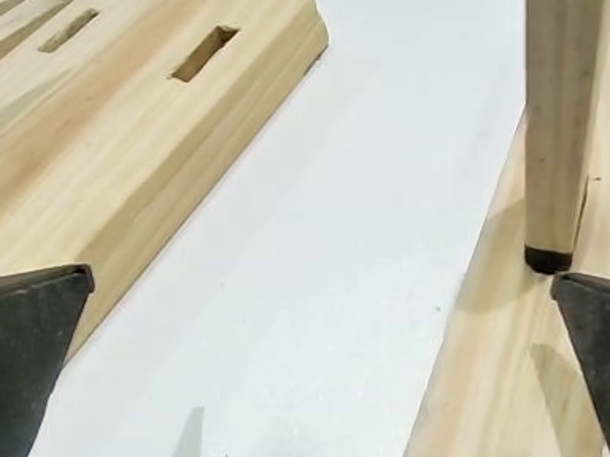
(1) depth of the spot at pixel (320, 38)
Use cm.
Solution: Close to 21.7 cm.
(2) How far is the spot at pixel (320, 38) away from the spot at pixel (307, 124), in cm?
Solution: Roughly 4.7 cm in a straight line.
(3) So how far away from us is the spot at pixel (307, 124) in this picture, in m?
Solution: The camera is 0.196 m from the spot at pixel (307, 124).
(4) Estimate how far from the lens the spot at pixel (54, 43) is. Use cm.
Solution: 24.4 cm from the camera.
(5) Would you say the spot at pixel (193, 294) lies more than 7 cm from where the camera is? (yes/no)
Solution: yes
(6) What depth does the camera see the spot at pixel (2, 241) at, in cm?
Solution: The depth is 16.2 cm.
